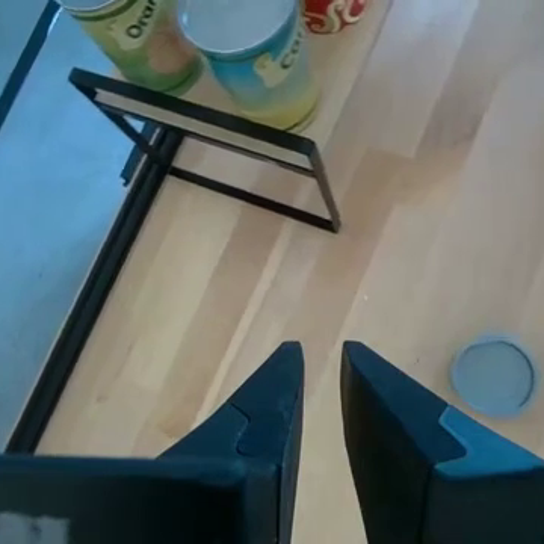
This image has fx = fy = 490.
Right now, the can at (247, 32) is 22.0 cm from the gripper tips.
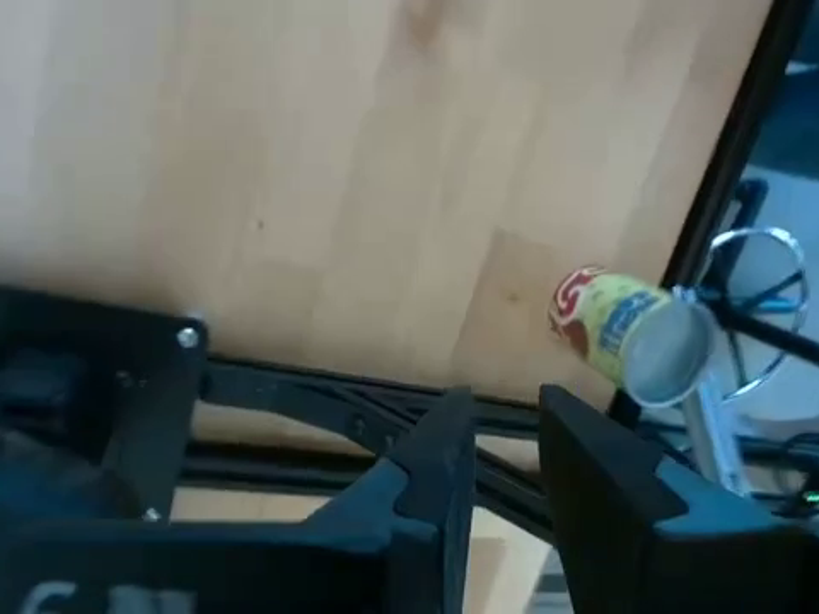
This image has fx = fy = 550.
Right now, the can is 21.0 cm from the gripper tips.
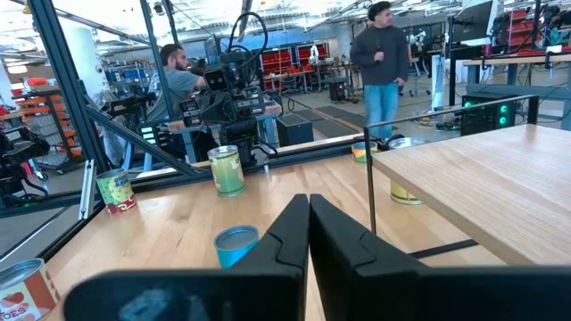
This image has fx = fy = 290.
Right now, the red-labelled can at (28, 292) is 43.2 cm from the gripper tips.
